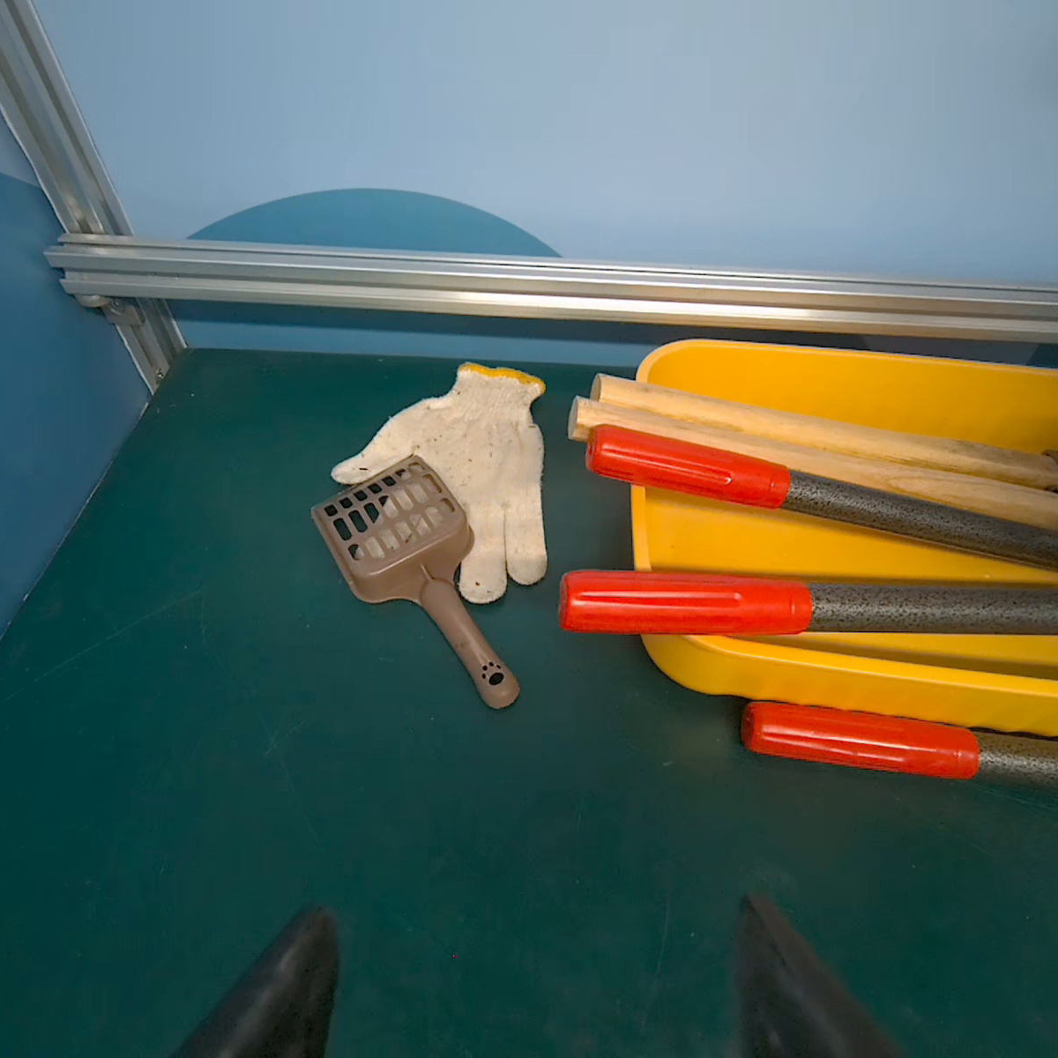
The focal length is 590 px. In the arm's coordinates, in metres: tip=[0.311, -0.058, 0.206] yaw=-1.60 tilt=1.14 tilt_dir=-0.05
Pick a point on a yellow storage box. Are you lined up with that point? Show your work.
Yellow storage box: pixel (885, 375)
Spot straight below the gripper: (513, 1014)
Error right in the image: about 0.253 m
Error up in the image: about 0.337 m
Image right, in the arm's axes = (cos(yaw), sin(yaw)) = (cos(-1.60), sin(-1.60)) = (-0.029, -1.000)
Image up, in the arm's axes = (-sin(yaw), cos(yaw)) = (1.000, -0.029)
Move = error right * image right + error up * image up = 0.253 * (-0.029, -1.000) + 0.337 * (1.000, -0.029) = (0.330, -0.263) m
Target = tip + move = (0.311, -0.058) + (0.330, -0.263) = (0.641, -0.321) m
Distance to move = sqrt(0.330^2 + (-0.263)^2) = 0.422 m
Lined up (within 0.02 m)? 0.422 >= 0.02, so no
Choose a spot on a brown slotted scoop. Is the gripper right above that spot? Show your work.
Brown slotted scoop: pixel (399, 540)
Spot straight below the gripper: (513, 1014)
Error right in the image: about -0.074 m
Error up in the image: about 0.223 m
Image right, in the arm's axes = (cos(yaw), sin(yaw)) = (cos(-1.60), sin(-1.60)) = (-0.029, -1.000)
Image up, in the arm's axes = (-sin(yaw), cos(yaw)) = (1.000, -0.029)
Move = error right * image right + error up * image up = -0.074 * (-0.029, -1.000) + 0.223 * (1.000, -0.029) = (0.225, 0.068) m
Target = tip + move = (0.311, -0.058) + (0.225, 0.068) = (0.536, 0.010) m
Distance to move = sqrt(0.225^2 + 0.068^2) = 0.235 m
Lined up (within 0.02 m)? 0.235 >= 0.02, so no
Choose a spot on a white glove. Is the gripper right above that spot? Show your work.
White glove: pixel (482, 449)
Spot straight below the gripper: (513, 1014)
Error right in the image: about -0.027 m
Error up in the image: about 0.317 m
Image right, in the arm's axes = (cos(yaw), sin(yaw)) = (cos(-1.60), sin(-1.60)) = (-0.029, -1.000)
Image up, in the arm's axes = (-sin(yaw), cos(yaw)) = (1.000, -0.029)
Move = error right * image right + error up * image up = -0.027 * (-0.029, -1.000) + 0.317 * (1.000, -0.029) = (0.318, 0.018) m
Target = tip + move = (0.311, -0.058) + (0.318, 0.018) = (0.629, -0.040) m
Distance to move = sqrt(0.318^2 + 0.018^2) = 0.319 m
Lined up (within 0.02 m)? 0.319 >= 0.02, so no
